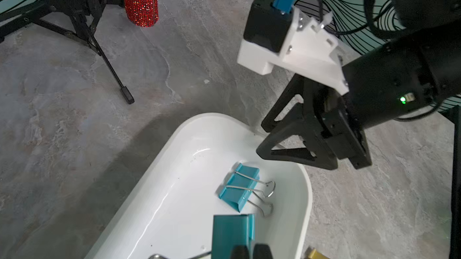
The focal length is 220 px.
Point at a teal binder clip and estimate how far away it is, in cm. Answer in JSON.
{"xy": [235, 193], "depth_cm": 26.8}
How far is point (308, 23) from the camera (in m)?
0.169
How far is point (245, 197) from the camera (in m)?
0.268
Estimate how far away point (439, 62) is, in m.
0.149
